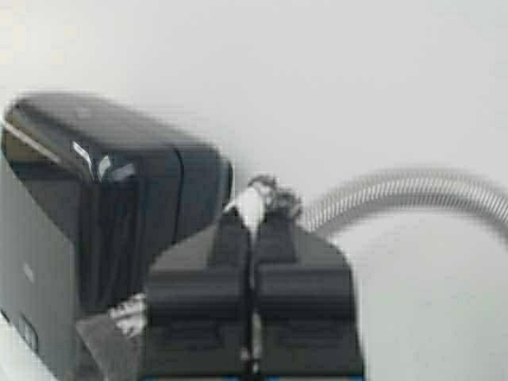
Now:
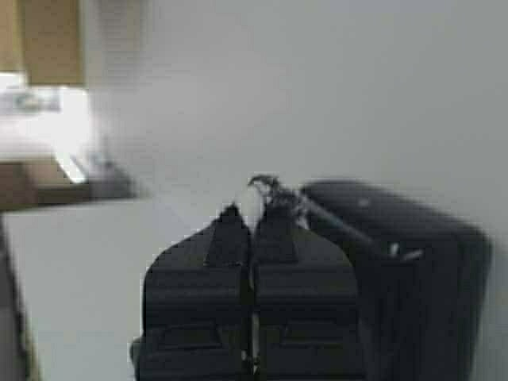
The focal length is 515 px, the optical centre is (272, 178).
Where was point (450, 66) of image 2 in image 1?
out of view
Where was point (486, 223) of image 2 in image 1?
[225, 138]
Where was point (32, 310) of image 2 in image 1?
out of view
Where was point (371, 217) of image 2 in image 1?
[84, 127]
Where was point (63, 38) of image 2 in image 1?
out of view
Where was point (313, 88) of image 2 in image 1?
out of view
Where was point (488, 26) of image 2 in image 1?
out of view
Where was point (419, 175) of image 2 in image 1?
[161, 85]
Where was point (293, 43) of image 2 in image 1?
out of view
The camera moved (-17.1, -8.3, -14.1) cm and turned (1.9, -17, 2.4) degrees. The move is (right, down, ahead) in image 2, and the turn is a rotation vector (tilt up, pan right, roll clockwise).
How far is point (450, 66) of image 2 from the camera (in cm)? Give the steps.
Same point in image 1: out of view, so can't triangulate
Estimated depth ≈ 68.4 cm
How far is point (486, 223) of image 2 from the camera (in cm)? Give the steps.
Same point in image 1: (225, 138)
Lens distortion: small
With the camera's turn undone = (225, 138) rotated by (-1.9, 17, -2.4) degrees = (378, 154)
Shift in x = 378 - 486 = -108 px
Pixels from centre = 378 - 272 = 106 px
Depth = (focal length * move right - pixels from centre * move ahead) / shift = (515 * (-17.1) - 106 * (-14.1)) / (-108) = (-8806.5 - (-1494.6)) / (-108) = -7311.9 / (-108) = 67.7 cm
